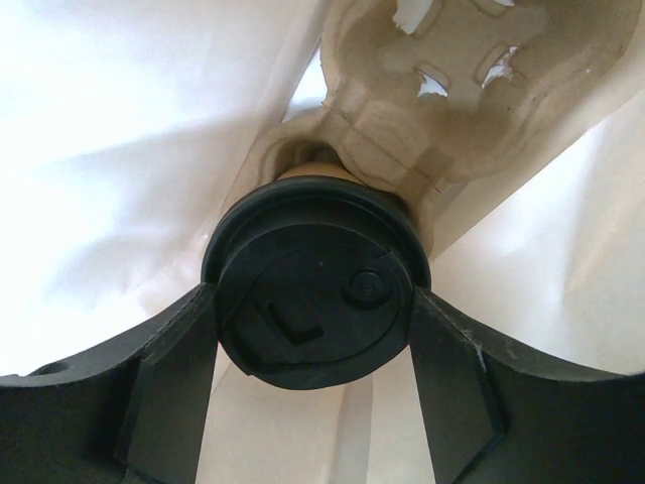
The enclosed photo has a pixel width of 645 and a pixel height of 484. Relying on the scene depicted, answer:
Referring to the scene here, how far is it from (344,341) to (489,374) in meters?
0.080

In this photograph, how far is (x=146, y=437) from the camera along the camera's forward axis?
0.082 m

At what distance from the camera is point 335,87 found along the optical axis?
8.17 inches

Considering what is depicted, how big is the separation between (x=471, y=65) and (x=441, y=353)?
0.149m

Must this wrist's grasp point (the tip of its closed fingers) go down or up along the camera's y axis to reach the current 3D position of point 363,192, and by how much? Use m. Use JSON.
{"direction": "up", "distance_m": 0.036}

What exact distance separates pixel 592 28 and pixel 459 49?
0.180ft

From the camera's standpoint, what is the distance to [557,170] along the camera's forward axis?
20.1 cm

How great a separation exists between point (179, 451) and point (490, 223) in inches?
7.45

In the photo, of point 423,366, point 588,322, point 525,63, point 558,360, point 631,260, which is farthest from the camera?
point 588,322

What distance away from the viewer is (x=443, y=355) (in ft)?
0.345

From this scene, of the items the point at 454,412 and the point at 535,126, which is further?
the point at 535,126

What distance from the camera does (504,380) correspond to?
71 millimetres

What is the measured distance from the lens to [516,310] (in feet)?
0.784

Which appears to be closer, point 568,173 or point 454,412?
point 454,412

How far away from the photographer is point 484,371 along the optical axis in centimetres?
8.0

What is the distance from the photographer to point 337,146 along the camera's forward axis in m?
0.219

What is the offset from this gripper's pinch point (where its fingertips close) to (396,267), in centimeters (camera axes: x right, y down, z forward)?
(2.8, -1.0, -1.4)

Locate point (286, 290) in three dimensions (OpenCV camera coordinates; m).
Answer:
(-0.013, 0.017, 0.143)

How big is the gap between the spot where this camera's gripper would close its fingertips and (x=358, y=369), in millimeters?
38

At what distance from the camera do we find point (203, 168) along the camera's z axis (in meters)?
0.256

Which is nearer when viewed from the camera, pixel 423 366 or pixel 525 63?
pixel 423 366

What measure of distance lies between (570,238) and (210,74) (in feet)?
0.729

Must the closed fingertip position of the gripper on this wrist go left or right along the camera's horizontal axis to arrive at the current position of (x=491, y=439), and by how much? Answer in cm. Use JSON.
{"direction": "right", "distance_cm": 3.6}

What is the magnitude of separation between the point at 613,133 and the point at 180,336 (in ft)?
0.691

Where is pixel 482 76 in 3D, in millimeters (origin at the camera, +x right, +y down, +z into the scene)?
(78, -82, 192)

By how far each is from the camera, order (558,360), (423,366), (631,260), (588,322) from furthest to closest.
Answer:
(588,322) → (631,260) → (423,366) → (558,360)

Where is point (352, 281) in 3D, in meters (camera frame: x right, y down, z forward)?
(0.010, 0.013, 0.140)
